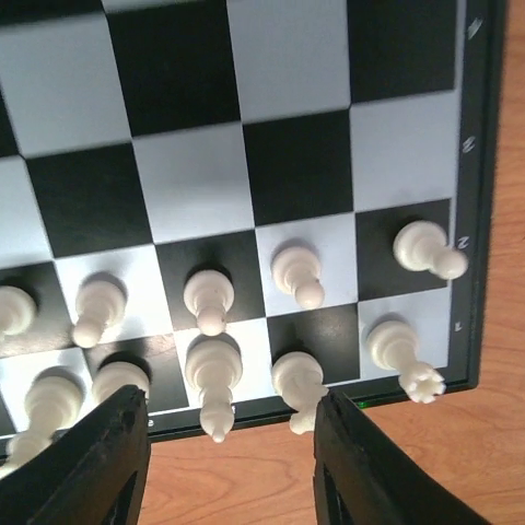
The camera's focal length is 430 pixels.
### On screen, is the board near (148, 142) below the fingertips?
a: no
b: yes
a

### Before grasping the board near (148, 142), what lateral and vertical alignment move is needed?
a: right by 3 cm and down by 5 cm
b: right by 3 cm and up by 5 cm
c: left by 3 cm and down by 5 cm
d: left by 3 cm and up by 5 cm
d

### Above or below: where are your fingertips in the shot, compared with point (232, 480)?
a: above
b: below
a

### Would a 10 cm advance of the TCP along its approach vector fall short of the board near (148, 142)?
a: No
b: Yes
a

